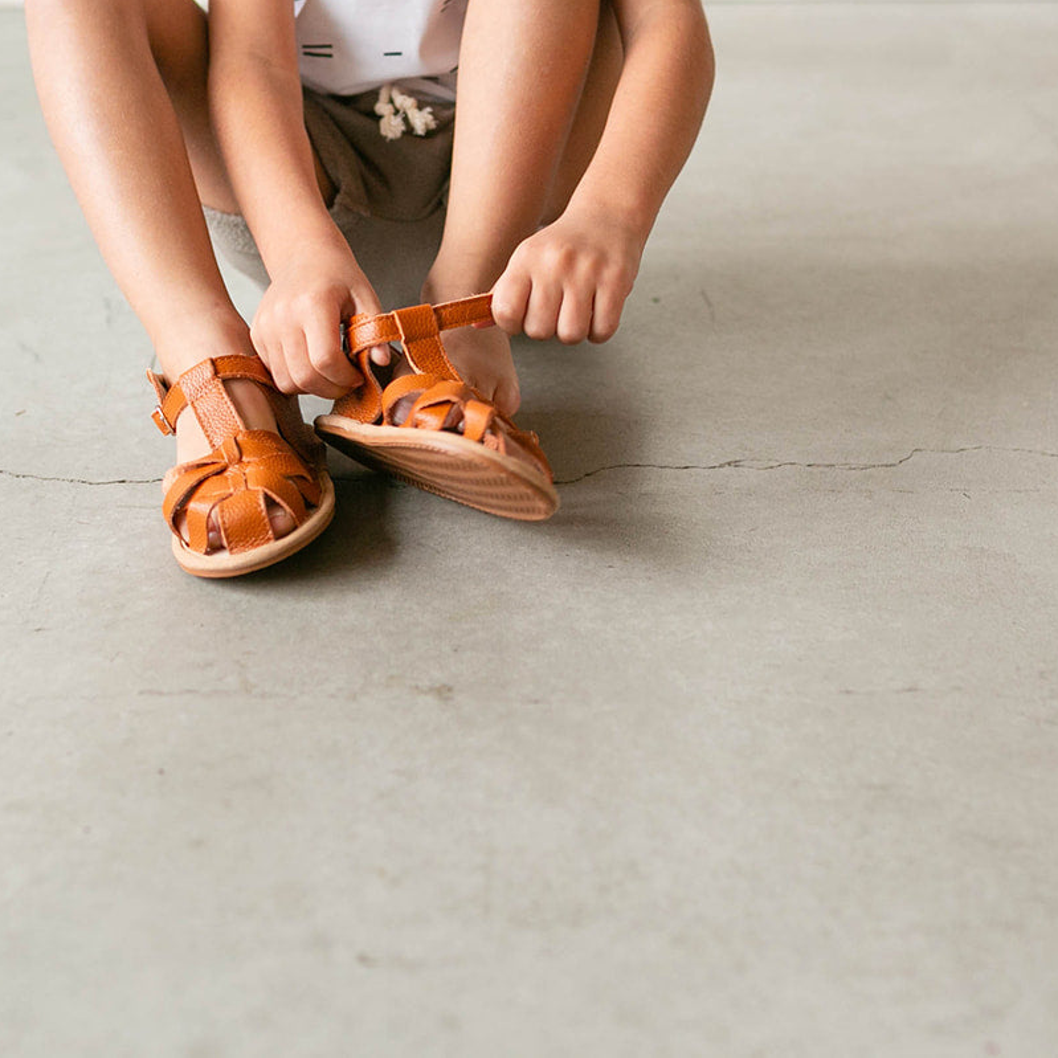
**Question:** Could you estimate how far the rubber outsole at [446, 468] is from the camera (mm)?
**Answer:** Roughly 1154mm.

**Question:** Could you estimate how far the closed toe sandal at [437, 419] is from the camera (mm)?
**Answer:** Roughly 1156mm.

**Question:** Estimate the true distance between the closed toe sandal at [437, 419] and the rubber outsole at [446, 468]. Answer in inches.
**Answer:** Roughly 1.0in.

